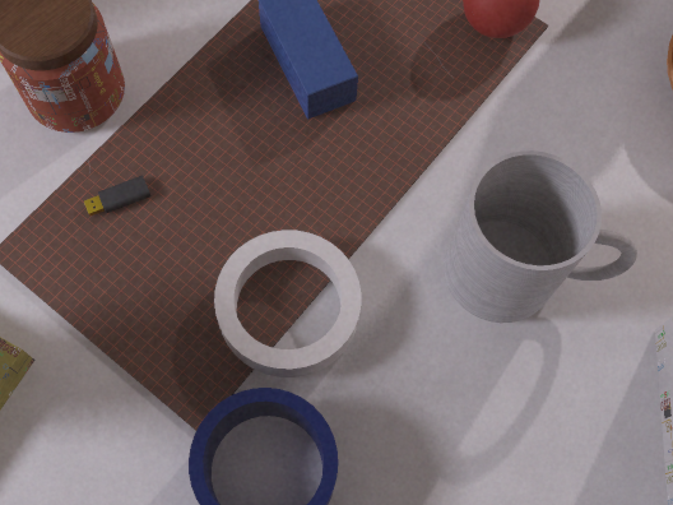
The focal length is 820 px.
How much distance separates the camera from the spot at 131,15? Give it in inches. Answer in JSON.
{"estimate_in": 27.5}
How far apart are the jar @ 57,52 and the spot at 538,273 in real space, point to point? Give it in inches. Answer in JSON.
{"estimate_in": 13.9}
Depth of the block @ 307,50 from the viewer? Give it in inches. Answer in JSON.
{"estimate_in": 25.3}
